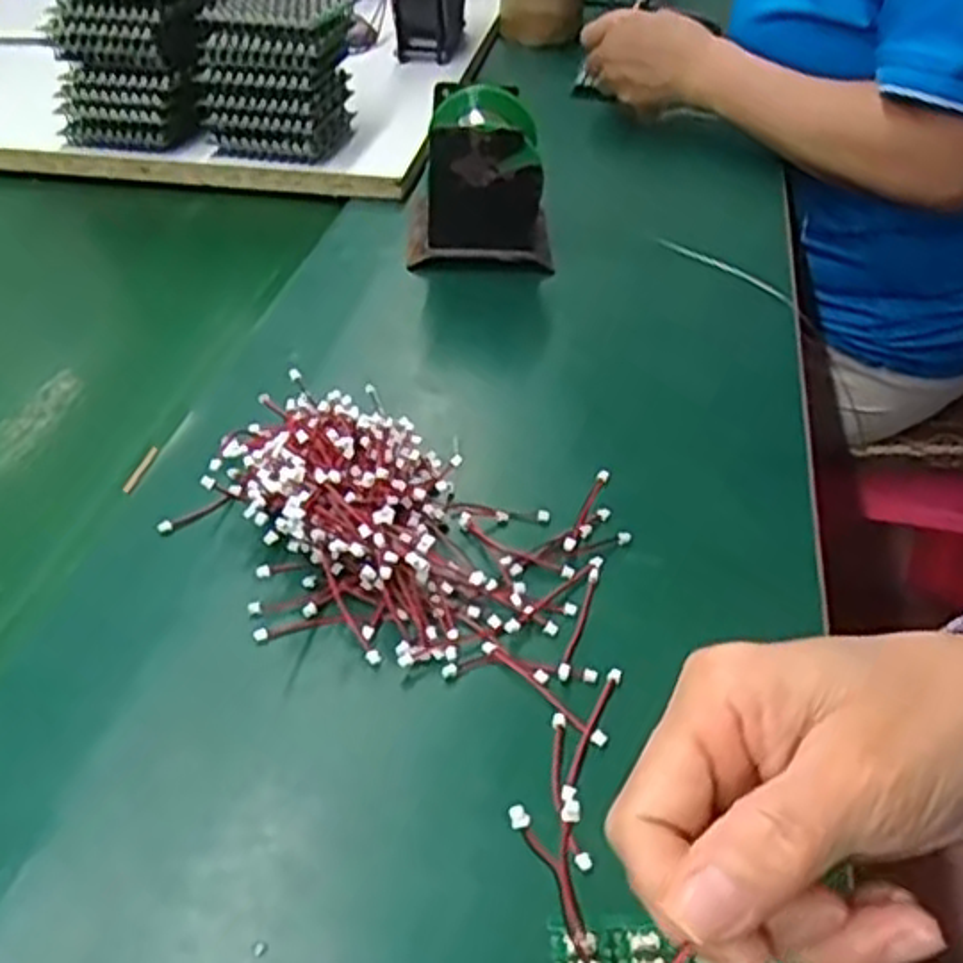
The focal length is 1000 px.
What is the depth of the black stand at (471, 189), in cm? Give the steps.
Edges: (479, 82), (479, 262)
True size ≈ 11.4 cm
Size in pixels = 262 − 82 = 180 px
Depth = focal length × true size ÷ size in pixels = 1000 × 11.4 ÷ 180 = 63.3 cm
